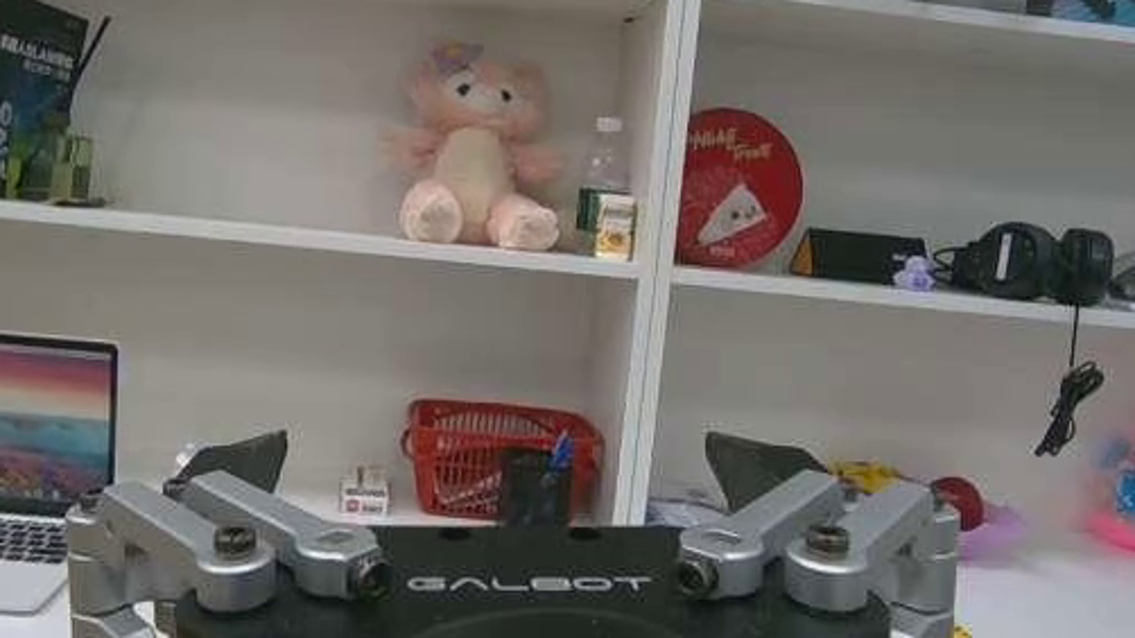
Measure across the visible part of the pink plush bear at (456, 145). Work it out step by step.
Real size ≈ 20.0 cm
Edges: (392, 143), (543, 148)
Size in the image = sqrt((543 - 392)^2 + (148 - 143)^2) = 151 px
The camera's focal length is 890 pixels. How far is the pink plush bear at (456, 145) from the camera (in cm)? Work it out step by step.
Depth = focal length * real size / size in the image = 890 * 20.0 / 151 = 117.9 cm
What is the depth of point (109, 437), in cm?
94.1
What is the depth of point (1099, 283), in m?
1.090
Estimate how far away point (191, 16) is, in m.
1.234
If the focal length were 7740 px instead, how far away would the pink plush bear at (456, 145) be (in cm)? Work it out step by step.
Depth = focal length * real size / size in the image = 7740 * 20.0 / 151 = 1025.2 cm
